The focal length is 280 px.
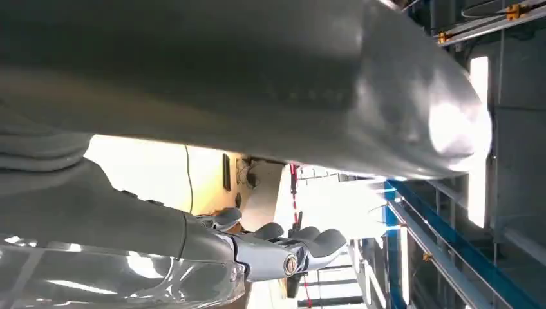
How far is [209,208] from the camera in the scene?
3.281 ft

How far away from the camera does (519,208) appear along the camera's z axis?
2312 mm

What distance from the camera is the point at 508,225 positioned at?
2404 millimetres

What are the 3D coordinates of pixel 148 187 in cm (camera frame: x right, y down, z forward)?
(-27.5, 6.7, 61.1)

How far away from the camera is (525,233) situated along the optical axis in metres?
2.299

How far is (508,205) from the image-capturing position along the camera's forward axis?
7.844ft

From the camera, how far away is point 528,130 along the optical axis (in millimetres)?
2229

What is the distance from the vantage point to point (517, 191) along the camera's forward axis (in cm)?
231.7

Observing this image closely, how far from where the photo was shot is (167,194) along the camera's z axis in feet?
2.282

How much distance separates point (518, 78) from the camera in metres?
2.249
